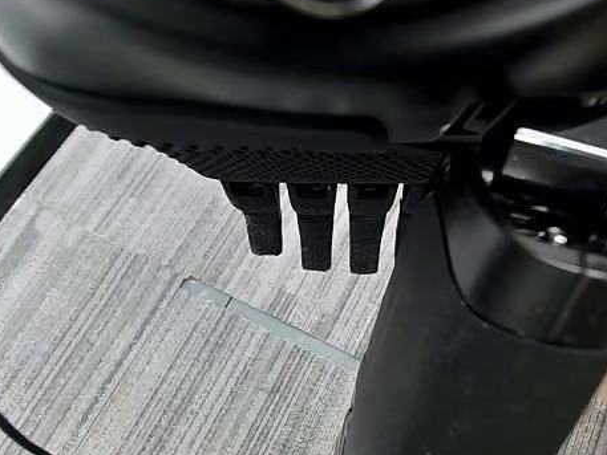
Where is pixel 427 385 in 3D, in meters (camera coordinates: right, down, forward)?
(0.019, 0.025, 0.061)

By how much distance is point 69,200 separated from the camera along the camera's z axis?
71.8 centimetres

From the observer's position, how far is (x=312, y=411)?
52.2cm

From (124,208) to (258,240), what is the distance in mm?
601

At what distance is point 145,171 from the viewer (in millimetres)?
719

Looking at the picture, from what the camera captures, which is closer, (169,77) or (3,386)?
(169,77)

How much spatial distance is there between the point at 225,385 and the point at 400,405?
53.9 centimetres

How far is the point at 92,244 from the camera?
26.76 inches

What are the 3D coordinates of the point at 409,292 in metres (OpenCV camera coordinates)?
(0.017, 0.010, 0.062)

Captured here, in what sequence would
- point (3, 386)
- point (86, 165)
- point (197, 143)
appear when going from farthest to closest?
point (86, 165), point (3, 386), point (197, 143)

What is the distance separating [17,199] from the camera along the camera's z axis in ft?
2.411

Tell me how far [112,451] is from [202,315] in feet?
0.673

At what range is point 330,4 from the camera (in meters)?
0.045

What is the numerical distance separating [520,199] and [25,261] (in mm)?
781

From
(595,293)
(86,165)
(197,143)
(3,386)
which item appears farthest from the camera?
(86,165)

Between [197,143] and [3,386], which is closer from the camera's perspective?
[197,143]

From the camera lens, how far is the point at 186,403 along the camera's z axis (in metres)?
0.556

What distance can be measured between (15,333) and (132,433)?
0.793ft

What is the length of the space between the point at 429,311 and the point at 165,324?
605 mm

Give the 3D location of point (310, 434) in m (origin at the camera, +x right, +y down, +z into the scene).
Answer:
(0.009, 0.269, 0.512)

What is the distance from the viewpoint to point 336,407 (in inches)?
20.47

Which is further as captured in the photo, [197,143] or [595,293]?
[197,143]

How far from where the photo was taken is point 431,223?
2.31 inches
